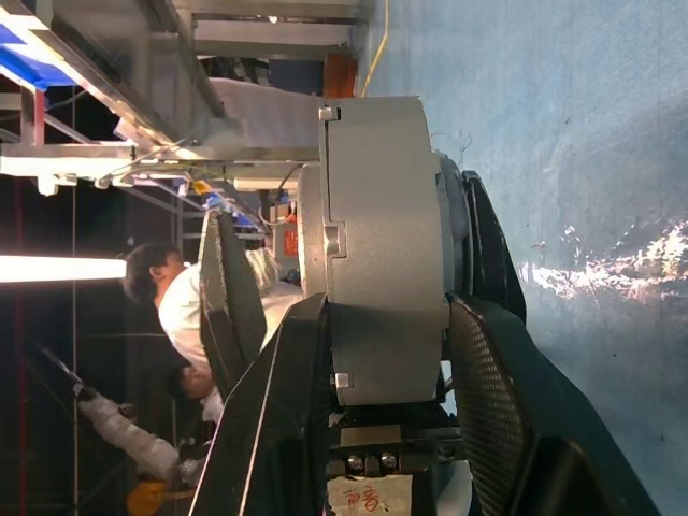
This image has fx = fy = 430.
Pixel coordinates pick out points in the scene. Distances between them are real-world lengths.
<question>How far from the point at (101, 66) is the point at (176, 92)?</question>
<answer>Approx. 0.295m</answer>
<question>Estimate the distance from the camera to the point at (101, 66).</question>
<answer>Approx. 0.541m</answer>
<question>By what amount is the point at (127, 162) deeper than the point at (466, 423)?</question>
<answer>Approx. 0.730m</answer>
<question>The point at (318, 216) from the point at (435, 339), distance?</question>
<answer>Approx. 0.040m</answer>
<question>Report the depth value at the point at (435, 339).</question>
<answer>Approx. 0.095m</answer>
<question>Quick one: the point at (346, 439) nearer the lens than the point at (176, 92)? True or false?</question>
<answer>True</answer>
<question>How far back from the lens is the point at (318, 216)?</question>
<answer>Approx. 0.105m</answer>
